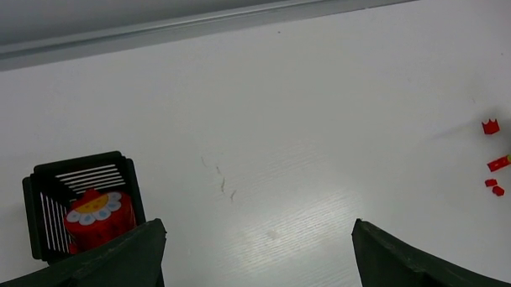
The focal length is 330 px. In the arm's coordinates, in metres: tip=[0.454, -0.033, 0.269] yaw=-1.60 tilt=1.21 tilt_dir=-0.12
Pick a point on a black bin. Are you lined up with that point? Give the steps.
Black bin: pixel (56, 183)
Where the gripper would land if lowered straight down: (215, 272)
Gap right in the image ≈ -0.153 m
Gap up in the image ≈ 0.071 m
Image right, in the arm's axes = (cos(yaw), sin(yaw)) = (cos(-1.60), sin(-1.60)) = (-0.029, -1.000)
Image up, in the arm's axes = (-sin(yaw), cos(yaw)) = (1.000, -0.029)
Move = gap right · image right + gap up · image up = -0.153 · (-0.029, -1.000) + 0.071 · (1.000, -0.029) = (0.075, 0.151) m
New position = tip + move = (0.454, -0.033) + (0.075, 0.151) = (0.529, 0.118) m
Distance to move = √(0.075² + 0.151²) = 0.169 m
Lined up (within 0.02 m)? 0.169 ≥ 0.02, so no
